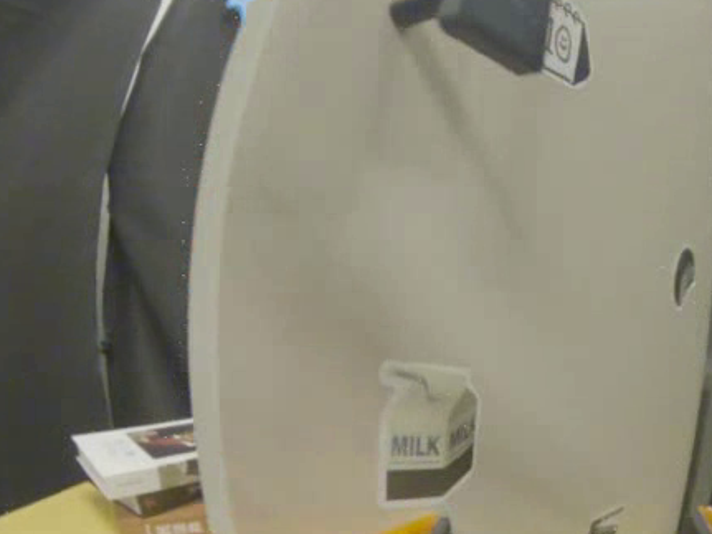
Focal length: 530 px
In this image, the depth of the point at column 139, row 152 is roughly 111.7 cm.
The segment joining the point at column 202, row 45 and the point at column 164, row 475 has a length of 99.6 cm.
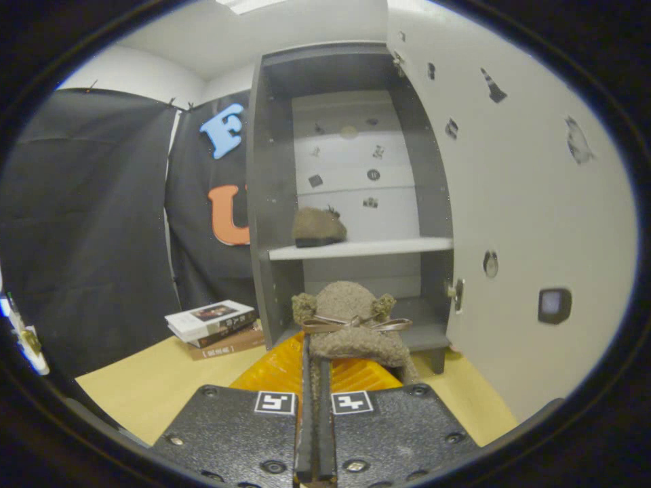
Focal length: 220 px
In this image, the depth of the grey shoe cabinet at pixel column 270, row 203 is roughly 43.8 cm.
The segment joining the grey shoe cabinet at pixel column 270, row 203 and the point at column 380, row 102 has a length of 58.1 cm.
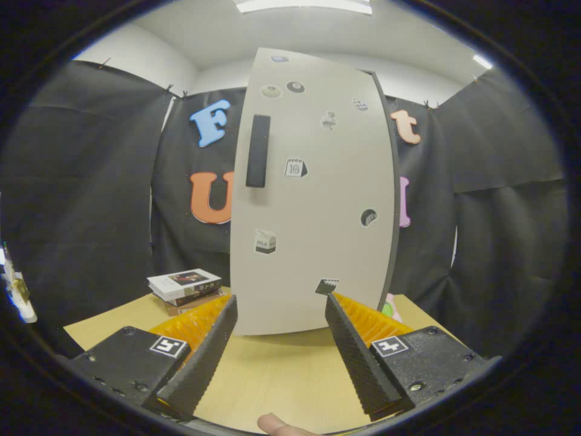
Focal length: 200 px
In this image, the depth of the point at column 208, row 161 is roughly 93.8 cm.
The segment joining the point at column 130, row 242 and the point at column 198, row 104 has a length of 106.8 cm.
